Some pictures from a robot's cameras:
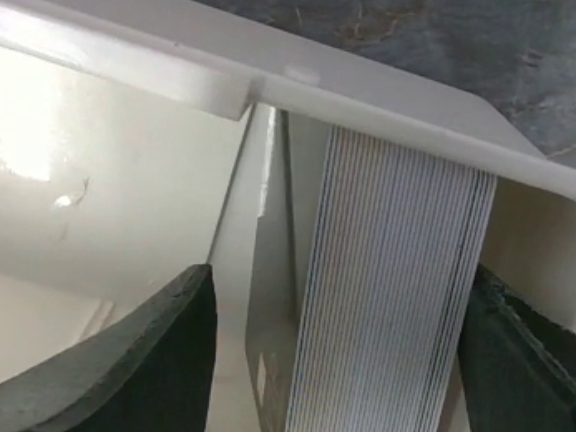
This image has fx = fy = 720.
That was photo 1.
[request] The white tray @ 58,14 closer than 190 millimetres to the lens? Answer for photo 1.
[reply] Yes
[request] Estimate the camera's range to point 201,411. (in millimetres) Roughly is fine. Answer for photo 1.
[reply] 135 millimetres
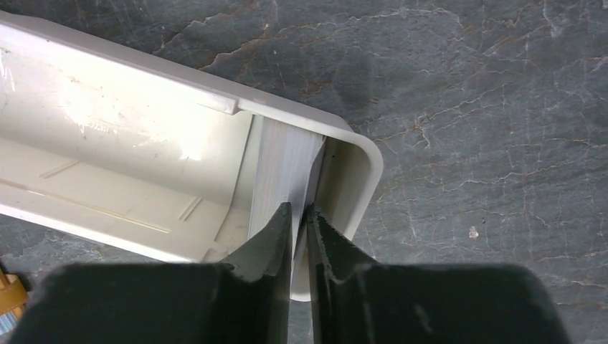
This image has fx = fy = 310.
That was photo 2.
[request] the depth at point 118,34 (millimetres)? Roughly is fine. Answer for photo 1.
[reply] 107 millimetres
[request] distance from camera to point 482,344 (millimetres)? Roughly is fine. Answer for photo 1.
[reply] 122 millimetres
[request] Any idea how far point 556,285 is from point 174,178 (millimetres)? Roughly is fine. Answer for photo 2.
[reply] 288 millimetres
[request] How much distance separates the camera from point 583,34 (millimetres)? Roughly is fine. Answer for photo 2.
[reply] 167 millimetres
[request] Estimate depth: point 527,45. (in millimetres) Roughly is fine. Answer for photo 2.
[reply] 170 millimetres
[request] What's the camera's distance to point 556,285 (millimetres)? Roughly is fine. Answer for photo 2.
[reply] 229 millimetres
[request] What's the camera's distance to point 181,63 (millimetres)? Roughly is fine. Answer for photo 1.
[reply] 107 millimetres
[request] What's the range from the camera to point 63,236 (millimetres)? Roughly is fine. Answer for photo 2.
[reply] 243 millimetres
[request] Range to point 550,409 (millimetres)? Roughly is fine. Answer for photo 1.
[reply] 83 millimetres
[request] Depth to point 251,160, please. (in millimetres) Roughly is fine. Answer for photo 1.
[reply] 175 millimetres
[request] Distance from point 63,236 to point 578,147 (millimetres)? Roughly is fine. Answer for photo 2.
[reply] 370 millimetres
